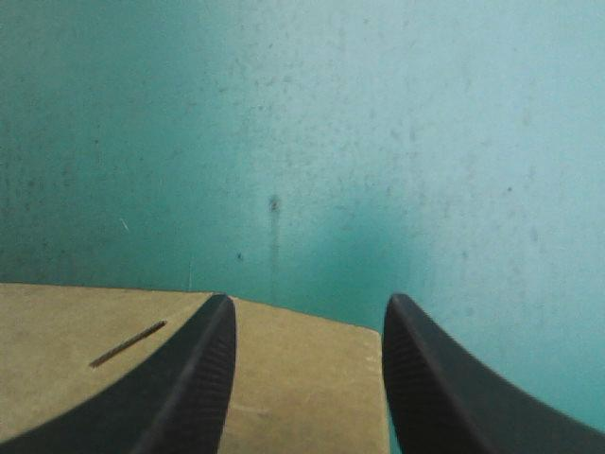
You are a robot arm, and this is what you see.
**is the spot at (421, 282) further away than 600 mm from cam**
no

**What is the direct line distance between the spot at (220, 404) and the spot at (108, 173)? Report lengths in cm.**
around 21.8 cm

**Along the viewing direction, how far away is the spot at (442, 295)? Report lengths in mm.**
around 259 mm

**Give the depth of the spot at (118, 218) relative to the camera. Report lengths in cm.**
around 28.7 cm

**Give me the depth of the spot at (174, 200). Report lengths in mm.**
around 282 mm

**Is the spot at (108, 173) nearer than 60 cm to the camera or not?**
yes

